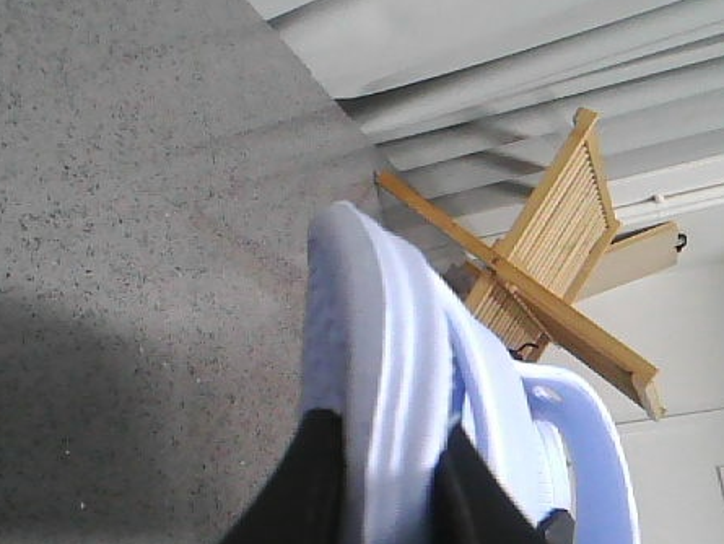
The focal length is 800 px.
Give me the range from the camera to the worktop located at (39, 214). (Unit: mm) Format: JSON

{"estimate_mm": 404}

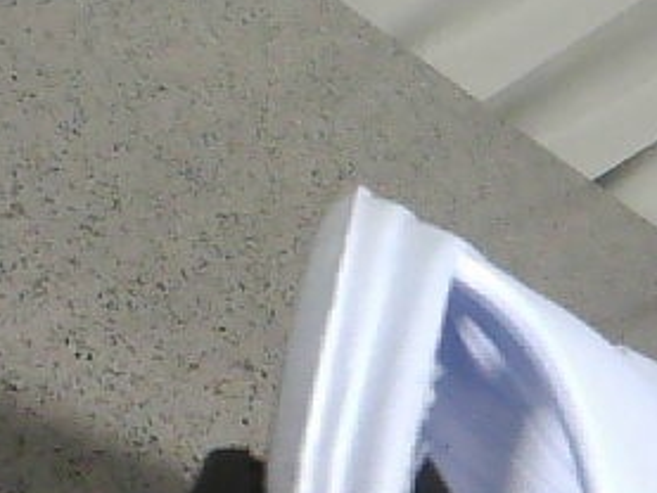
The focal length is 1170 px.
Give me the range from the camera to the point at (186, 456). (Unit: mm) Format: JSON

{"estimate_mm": 391}

